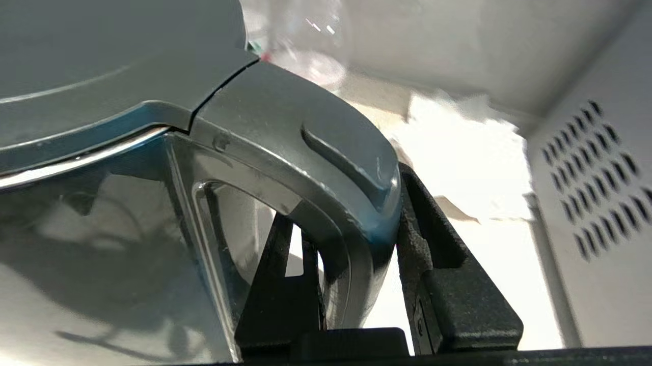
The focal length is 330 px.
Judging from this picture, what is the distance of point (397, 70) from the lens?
0.456m

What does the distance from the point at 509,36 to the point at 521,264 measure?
272 mm

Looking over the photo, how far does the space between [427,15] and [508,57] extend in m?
0.120

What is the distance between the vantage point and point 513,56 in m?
0.415

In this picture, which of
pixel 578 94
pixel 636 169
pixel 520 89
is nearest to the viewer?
pixel 636 169

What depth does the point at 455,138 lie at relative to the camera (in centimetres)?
41.1

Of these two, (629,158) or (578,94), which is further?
(578,94)

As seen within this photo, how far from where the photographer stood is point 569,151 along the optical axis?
31.7 centimetres

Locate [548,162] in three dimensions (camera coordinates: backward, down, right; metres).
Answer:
(-0.343, -0.024, 0.231)

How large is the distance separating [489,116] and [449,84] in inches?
2.80

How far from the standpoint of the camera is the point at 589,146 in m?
0.297

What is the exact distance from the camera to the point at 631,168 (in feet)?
0.818

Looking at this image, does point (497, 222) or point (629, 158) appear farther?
point (497, 222)

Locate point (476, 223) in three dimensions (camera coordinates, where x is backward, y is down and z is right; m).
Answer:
(-0.377, 0.045, 0.169)

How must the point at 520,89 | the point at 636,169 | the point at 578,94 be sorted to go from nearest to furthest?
the point at 636,169
the point at 578,94
the point at 520,89

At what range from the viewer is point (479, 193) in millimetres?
378

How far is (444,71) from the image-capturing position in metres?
0.446

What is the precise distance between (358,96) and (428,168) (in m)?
0.154

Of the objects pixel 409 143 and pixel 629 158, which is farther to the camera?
pixel 409 143

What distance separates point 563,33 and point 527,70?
0.177 feet

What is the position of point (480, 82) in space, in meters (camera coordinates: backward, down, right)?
(-0.449, -0.142, 0.208)

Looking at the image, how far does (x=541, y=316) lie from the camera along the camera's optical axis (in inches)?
11.74

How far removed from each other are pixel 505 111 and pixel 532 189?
0.506 feet
